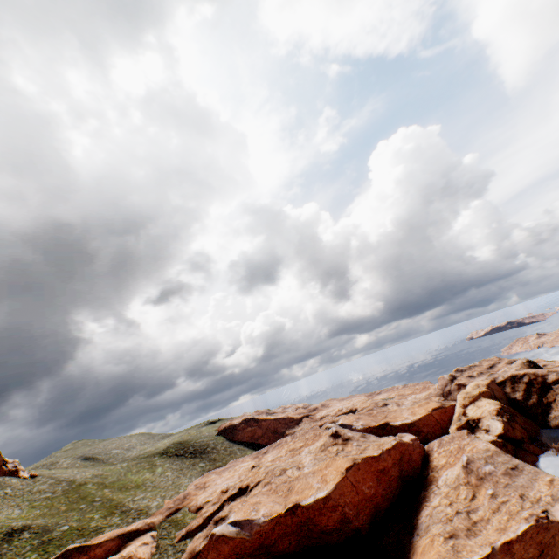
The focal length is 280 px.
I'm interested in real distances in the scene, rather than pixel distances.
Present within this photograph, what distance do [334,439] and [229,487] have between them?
22377 millimetres

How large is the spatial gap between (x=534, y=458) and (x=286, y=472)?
137 feet

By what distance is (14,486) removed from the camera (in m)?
59.7

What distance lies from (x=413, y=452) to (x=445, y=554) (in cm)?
2246

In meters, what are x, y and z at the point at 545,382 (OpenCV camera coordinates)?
(54.27, 20.94, 57.03)

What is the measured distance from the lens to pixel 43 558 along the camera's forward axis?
41.6 m

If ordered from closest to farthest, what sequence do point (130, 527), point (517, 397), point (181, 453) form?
1. point (130, 527)
2. point (517, 397)
3. point (181, 453)

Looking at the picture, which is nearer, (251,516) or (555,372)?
(251,516)

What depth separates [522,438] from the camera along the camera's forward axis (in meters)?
50.2

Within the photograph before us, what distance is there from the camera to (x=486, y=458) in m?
38.1

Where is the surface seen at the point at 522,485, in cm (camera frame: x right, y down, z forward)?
(2837, 2399, 3259)

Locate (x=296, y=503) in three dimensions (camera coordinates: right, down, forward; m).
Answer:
(2.31, 30.33, 37.84)

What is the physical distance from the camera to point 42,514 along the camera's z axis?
51406mm

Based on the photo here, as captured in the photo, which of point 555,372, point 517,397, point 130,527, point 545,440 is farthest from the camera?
point 517,397

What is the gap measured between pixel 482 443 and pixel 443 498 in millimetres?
9926

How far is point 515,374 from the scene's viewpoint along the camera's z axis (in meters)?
62.3

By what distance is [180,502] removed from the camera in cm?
5228

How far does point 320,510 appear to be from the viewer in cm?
3750

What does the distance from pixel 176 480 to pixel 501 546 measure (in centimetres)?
5924

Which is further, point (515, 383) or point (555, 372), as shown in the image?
point (515, 383)

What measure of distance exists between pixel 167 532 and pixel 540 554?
1908 inches

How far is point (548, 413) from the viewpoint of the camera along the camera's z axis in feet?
183
